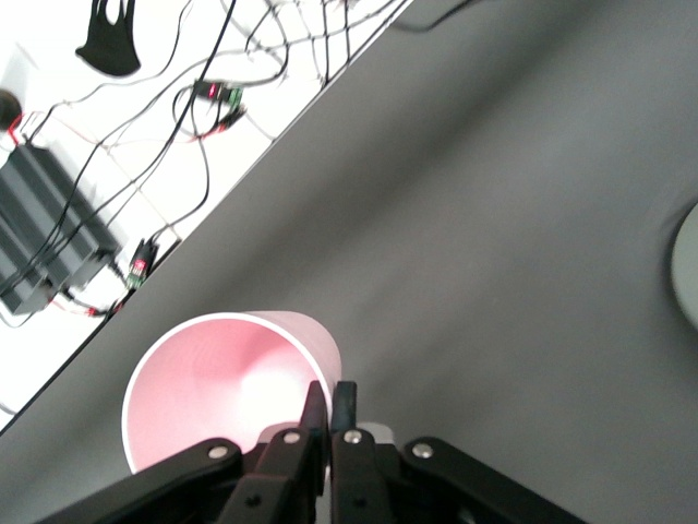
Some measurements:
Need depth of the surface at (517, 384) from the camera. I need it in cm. 61.0
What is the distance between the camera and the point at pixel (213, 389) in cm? 19.0
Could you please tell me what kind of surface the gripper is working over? A smooth, plain grey surface.
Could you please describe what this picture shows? A black robot gripper is at the rim of a pink cup on a grey surface, with a tangle of dark cables and some electronic parts on a bright white area at the upper left.
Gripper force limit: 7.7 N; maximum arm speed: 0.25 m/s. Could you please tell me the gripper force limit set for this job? The gripper force limit is 7.7 N.
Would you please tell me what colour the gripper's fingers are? The gripper's fingers are black.
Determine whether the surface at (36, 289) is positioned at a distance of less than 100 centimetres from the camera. Yes
